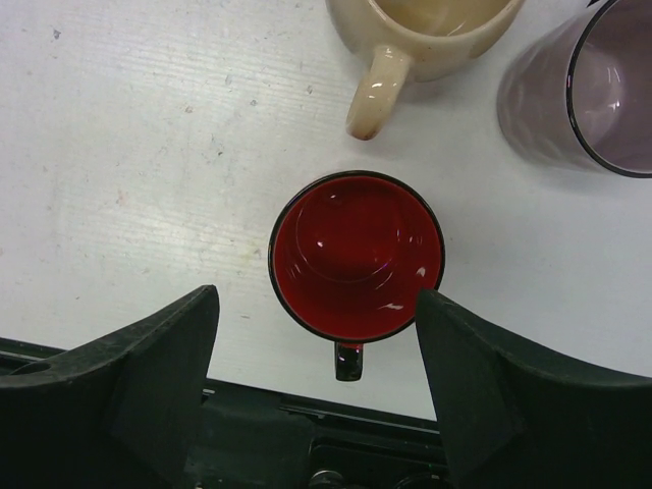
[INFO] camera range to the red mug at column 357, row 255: 11.0 in
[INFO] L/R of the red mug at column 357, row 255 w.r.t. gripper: Right
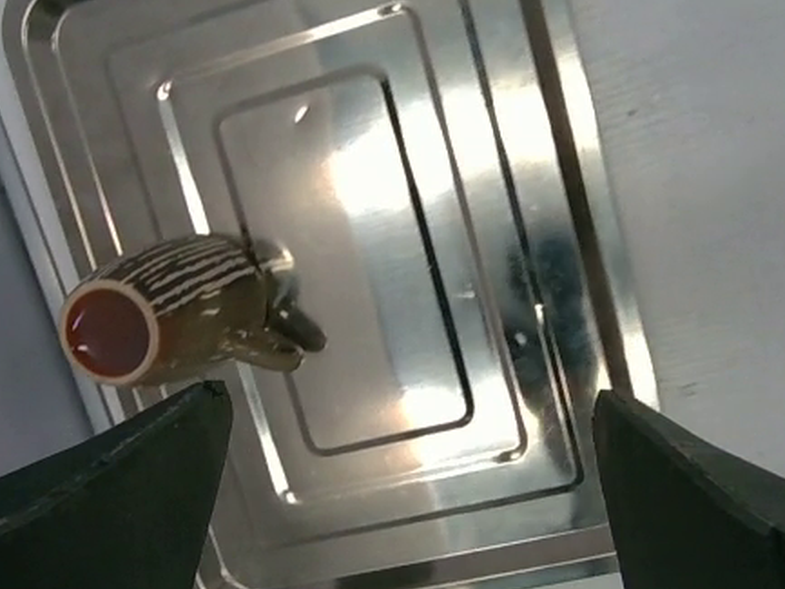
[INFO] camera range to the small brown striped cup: 11.2 in
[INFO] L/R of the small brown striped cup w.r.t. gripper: Left
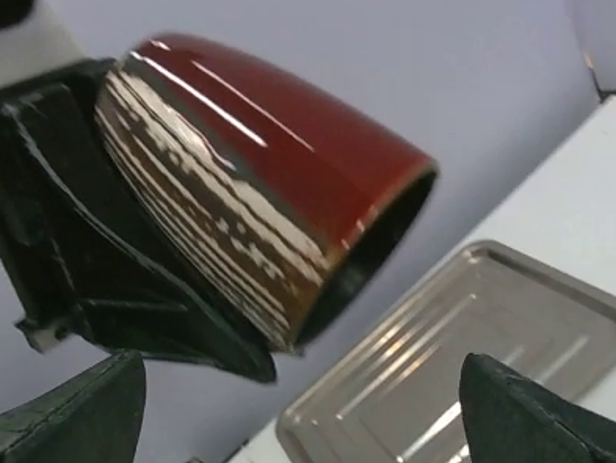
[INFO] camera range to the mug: 6.0 in
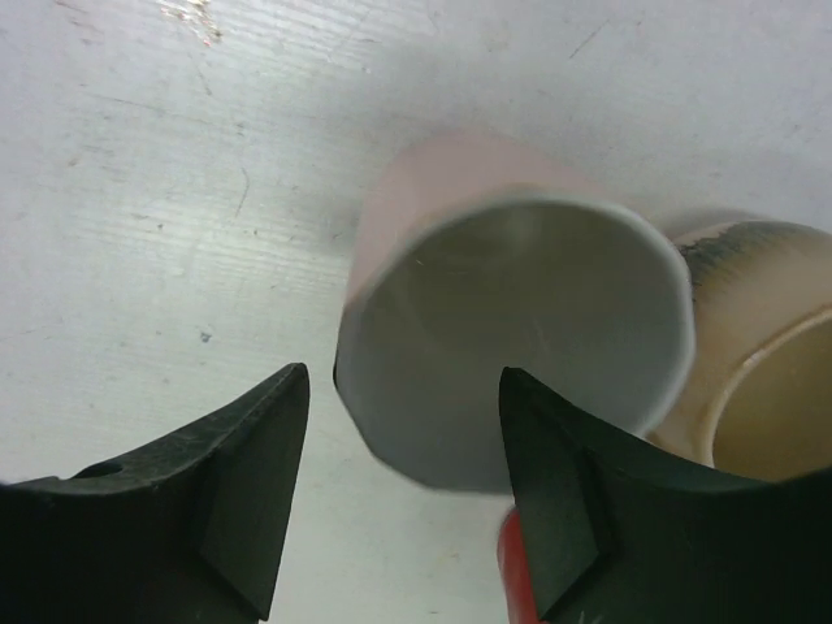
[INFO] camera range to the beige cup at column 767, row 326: 5.8 in
